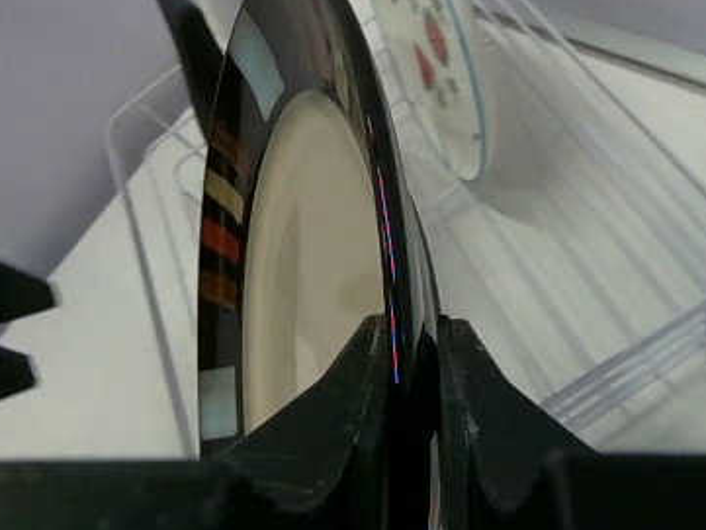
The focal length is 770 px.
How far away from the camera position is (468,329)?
133 mm

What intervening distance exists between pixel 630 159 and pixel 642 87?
2.36 inches

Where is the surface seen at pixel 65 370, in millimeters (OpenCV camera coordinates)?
(-250, 92, 701)

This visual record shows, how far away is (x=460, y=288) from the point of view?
527 millimetres

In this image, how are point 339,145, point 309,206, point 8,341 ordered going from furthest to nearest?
point 8,341
point 309,206
point 339,145

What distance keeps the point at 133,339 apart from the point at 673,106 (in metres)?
0.468

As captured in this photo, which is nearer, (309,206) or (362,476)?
(362,476)

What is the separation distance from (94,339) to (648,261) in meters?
0.474

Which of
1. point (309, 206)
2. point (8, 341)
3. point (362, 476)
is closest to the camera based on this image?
point (362, 476)

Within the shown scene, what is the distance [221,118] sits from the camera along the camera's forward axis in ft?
0.909

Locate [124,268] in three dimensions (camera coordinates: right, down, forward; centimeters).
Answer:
(-20.7, 0.3, 72.2)

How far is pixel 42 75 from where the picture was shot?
720mm

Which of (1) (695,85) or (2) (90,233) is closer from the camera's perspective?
(1) (695,85)

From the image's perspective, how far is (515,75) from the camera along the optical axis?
0.585 metres

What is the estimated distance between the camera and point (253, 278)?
272 millimetres

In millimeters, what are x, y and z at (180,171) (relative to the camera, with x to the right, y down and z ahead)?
(-162, -90, 744)

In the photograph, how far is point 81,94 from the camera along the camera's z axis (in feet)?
2.465

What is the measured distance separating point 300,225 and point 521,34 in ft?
1.437

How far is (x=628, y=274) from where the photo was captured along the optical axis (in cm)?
46.9

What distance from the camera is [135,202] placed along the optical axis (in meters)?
0.757

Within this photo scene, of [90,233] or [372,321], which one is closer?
[372,321]

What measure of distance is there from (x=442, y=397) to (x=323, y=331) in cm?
10.8

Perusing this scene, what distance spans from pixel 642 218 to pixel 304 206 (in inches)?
12.86
